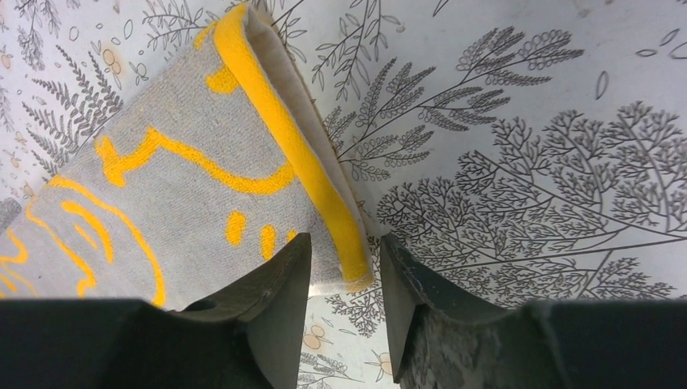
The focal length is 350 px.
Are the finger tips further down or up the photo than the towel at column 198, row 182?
Down

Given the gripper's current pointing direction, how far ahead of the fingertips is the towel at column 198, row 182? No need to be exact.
Roughly 37 mm

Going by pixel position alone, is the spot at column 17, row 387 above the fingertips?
No

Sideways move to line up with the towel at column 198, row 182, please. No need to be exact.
Left 74 mm

